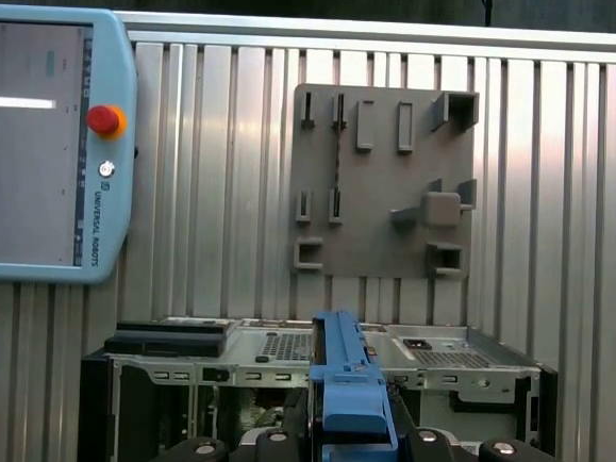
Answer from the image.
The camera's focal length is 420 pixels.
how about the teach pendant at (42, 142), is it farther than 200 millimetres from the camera Yep.
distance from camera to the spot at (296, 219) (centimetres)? 45.6 centimetres.
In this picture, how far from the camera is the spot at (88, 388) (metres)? 0.313 metres.
